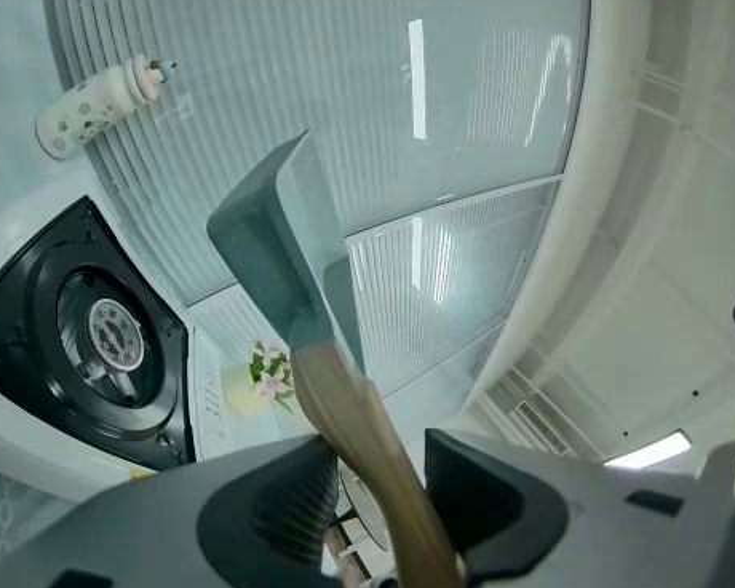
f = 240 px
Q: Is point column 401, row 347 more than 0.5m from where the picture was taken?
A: Yes
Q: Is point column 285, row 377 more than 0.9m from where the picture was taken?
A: No
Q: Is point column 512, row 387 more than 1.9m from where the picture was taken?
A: Yes
